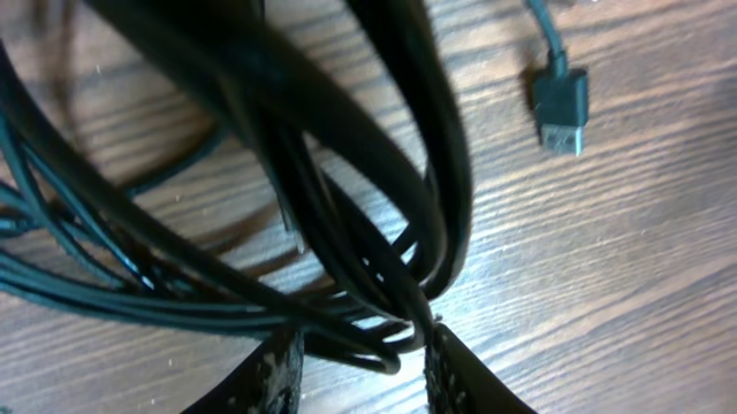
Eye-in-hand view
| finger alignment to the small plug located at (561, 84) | 61 millimetres to the right, 56 millimetres up |
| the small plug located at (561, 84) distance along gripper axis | 50 millimetres |
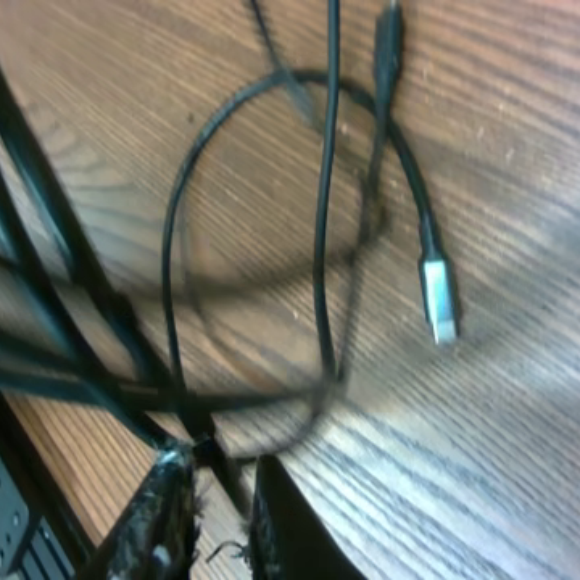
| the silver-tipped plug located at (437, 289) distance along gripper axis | 100 millimetres |
